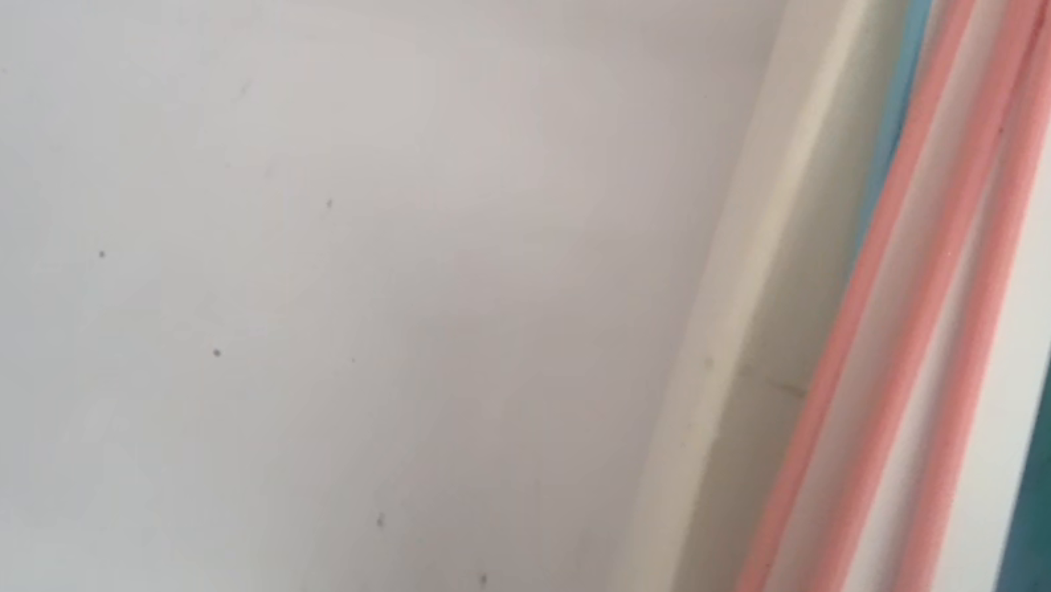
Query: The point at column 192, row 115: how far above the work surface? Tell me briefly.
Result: It's 0.0 centimetres up.
